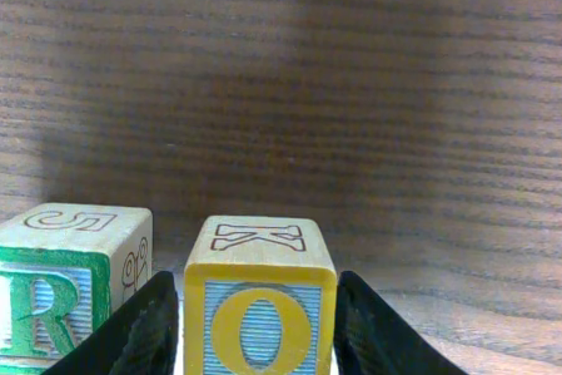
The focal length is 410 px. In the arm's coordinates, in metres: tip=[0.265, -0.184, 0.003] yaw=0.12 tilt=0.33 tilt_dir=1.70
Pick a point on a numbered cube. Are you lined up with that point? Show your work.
Numbered cube: at (260, 276)
Where the gripper would land: (247, 296)
Gap right in the picture ~ 0.003 m
Gap up in the picture ~ 0.013 m
Picture right, in the arm's axes = (cos(yaw), sin(yaw)) = (cos(0.12), sin(0.12)) = (0.993, 0.120)
Picture up, in the arm's axes = (-sin(yaw), cos(yaw)) = (-0.120, 0.993)
Move = gap right * picture right + gap up * picture up = 0.003 * (0.993, 0.120) + 0.013 * (-0.120, 0.993) = (0.001, 0.013) m
Goal = tip + move = (0.265, -0.184) + (0.001, 0.013) = (0.266, -0.171) m
Length of the move = sqrt(0.001**2 + 0.013**2) = 0.013 m
Lined up (within 0.02 m)? 0.013 < 0.02, so yes
